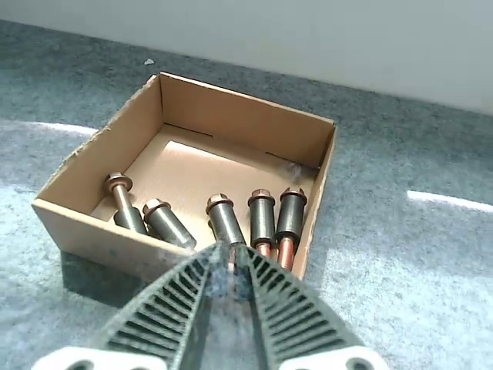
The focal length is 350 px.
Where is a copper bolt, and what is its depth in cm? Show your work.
Location: (117, 184)
Edges: (105, 190), (129, 190)
Size in the image = 129 - 105 = 24 px
True size ≈ 1.9 cm
Distance from the camera = focal length × true size / size in the image = 350 × 1.9 / 24 = 27.7 cm
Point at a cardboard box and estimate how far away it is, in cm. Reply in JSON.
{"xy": [190, 140], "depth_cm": 31.5}
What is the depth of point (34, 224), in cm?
24.2
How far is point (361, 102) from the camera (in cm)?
39.4
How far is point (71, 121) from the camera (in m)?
0.317
